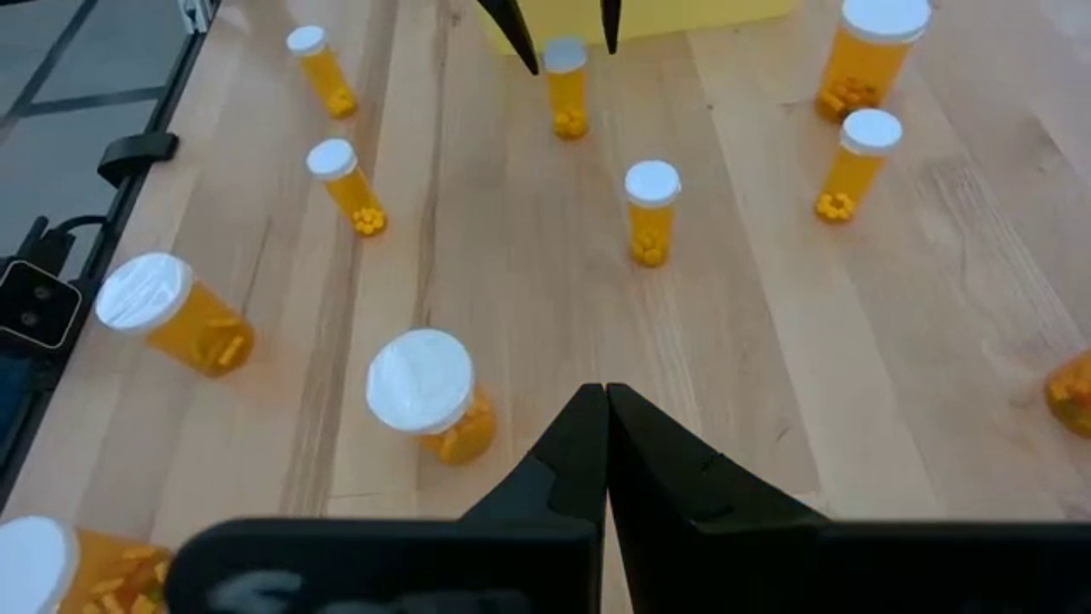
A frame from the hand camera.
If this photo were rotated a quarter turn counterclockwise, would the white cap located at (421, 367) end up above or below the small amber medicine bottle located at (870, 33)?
below
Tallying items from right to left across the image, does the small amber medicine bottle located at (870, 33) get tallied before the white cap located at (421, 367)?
yes
